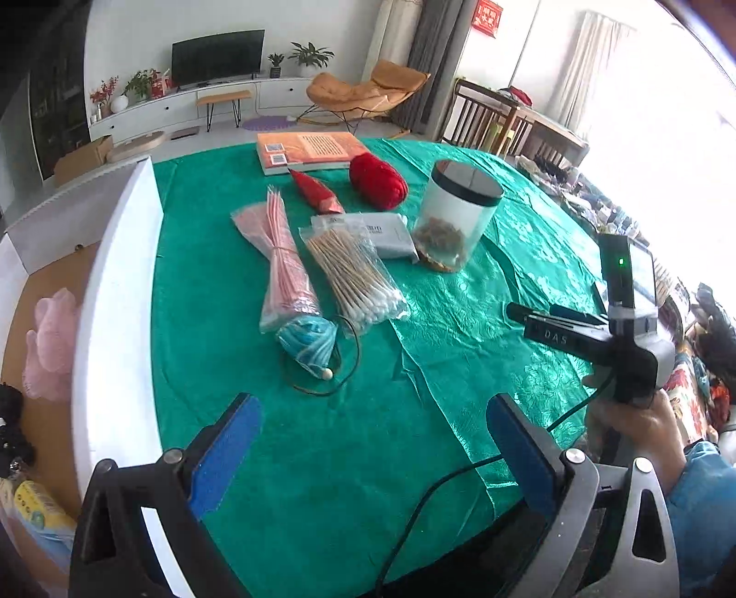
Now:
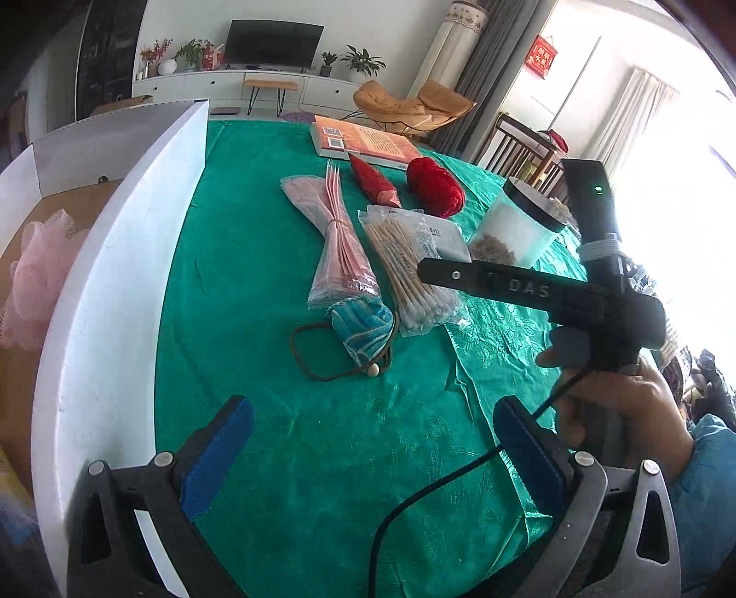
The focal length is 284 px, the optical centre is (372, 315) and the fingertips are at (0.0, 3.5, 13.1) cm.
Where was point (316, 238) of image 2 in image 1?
[265, 264]
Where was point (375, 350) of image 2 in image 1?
[322, 359]
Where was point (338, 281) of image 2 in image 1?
[281, 306]
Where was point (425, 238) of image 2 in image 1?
[363, 242]
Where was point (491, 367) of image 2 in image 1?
[440, 349]
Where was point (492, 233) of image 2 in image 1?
[437, 216]
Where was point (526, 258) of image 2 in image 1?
[475, 232]
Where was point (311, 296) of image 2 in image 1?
[261, 321]
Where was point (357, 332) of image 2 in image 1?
[301, 350]
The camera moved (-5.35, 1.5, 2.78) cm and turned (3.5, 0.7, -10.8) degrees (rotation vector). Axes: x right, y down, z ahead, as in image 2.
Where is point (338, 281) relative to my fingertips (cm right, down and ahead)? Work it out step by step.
Match in image 1: (281, 306)
Lens distortion: small
With the camera's turn undone = (281, 306) rotated by (-3.5, -0.7, 10.8) degrees = (279, 306)
Disparity in x = 279 - 338 = -59 px
Pixels from centre = 279 - 372 = -93 px
Depth = (focal length × move right - pixels from centre × move ahead) / disparity = (284 × (-5.35) - (-93) × 2.78) / (-59) = (-1519.4 - (-258.54)) / (-59) = -1260.86 / (-59) = 21.4 cm
Right of the camera = (x - centre x) × depth / focal length = (338 - 372) × 21.4 / 284 = -2.6 cm
Down from the camera = (y - centre y) × depth / focal length = (281 - 315) × 21.4 / 284 = -2.6 cm
Offset = (right, down, depth) - fingertips = (-2.6, -2.6, 21.4) - (0.0, 3.5, 13.1) = (-2.6, -6.1, 8.3) cm
Between the fingers? no
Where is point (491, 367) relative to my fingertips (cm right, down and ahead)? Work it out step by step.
Match in image 1: (440, 349)
Lens distortion: too large to triangulate
Estimated depth ≈ 23.7 cm
Right of the camera ≈ 10.8 cm
Down from the camera ≈ 4.6 cm
Offset = (right, down, depth) - fingertips = (10.8, 4.6, 23.7) - (0.0, 3.5, 13.1) = (10.8, 1.1, 10.6) cm
Between the fingers? no
